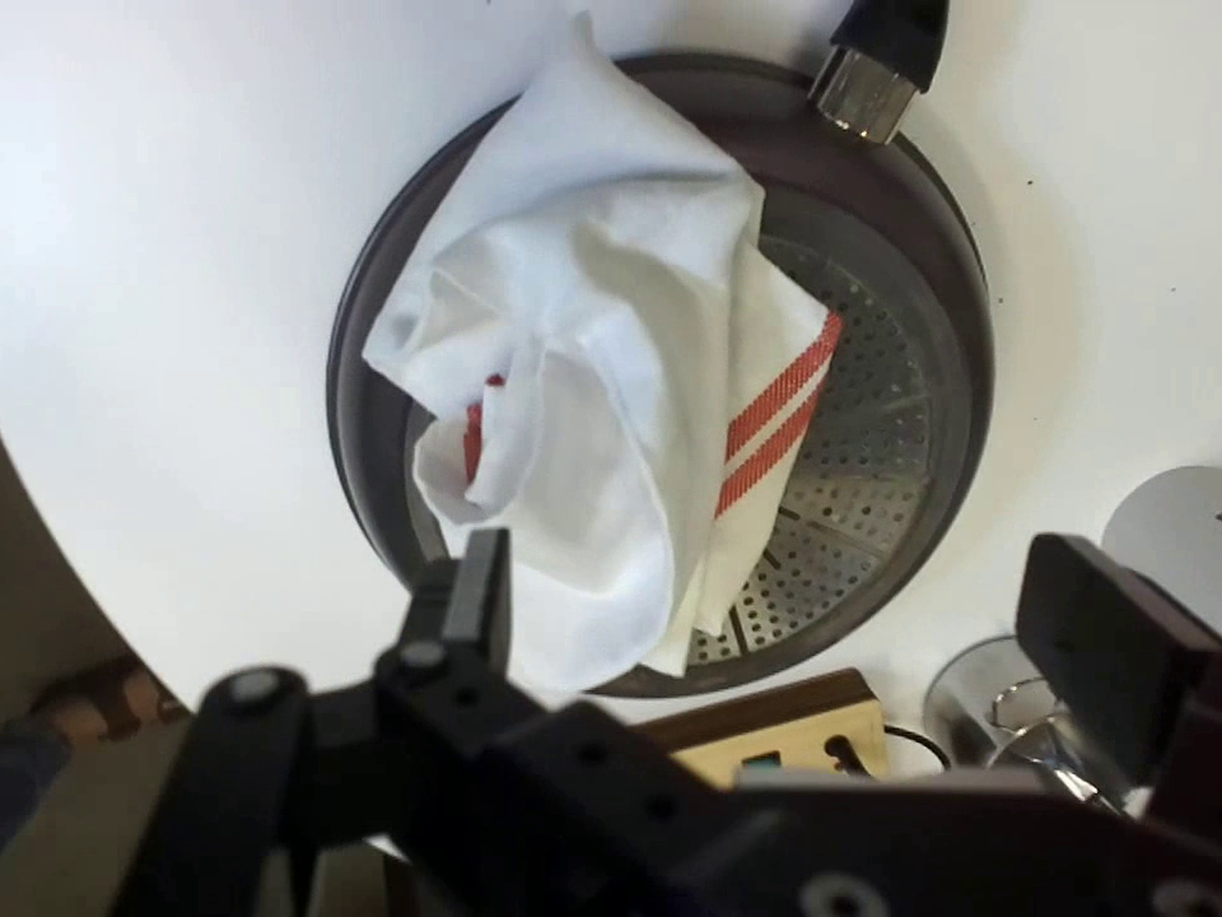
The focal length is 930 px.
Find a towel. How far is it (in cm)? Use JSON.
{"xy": [586, 255], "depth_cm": 30.0}
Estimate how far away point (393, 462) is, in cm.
39.9
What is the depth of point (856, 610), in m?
0.43
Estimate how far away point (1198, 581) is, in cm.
45.8
